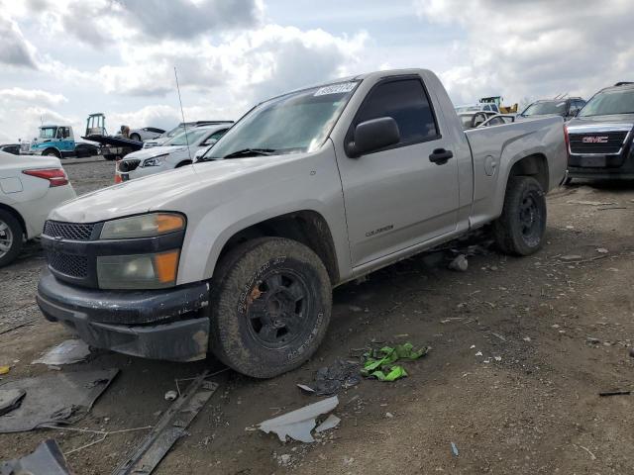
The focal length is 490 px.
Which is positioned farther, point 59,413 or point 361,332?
point 361,332

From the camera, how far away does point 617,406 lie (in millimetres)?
2453

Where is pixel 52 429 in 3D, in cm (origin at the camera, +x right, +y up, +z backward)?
(-147, -107, -270)

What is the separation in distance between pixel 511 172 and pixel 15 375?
4.75m

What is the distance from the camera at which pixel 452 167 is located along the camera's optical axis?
3.95 metres

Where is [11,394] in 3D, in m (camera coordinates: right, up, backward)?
(-1.90, -0.98, -3.02)

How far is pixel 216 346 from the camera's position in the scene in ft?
8.92

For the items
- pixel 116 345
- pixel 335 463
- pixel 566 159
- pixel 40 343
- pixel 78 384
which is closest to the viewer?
pixel 335 463

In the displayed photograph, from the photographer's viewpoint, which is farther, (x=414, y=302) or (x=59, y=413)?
(x=414, y=302)

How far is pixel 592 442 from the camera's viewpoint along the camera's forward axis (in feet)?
7.22

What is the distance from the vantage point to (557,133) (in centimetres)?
527

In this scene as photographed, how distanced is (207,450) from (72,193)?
5103mm

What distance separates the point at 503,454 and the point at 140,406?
1.99 meters

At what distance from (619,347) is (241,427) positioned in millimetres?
2386

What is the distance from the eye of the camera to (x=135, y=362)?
338 cm

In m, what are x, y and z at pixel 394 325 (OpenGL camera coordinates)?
(0.58, -0.65, -3.62)

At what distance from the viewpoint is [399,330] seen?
3.54 metres

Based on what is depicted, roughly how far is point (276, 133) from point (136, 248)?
1.55m

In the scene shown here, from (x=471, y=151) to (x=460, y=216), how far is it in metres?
0.56

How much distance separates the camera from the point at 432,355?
123 inches

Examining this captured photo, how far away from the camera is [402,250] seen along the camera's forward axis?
3.69 meters

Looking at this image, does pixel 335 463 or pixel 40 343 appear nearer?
pixel 335 463

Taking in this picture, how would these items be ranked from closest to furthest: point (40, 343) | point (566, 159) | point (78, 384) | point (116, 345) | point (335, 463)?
1. point (335, 463)
2. point (116, 345)
3. point (78, 384)
4. point (40, 343)
5. point (566, 159)
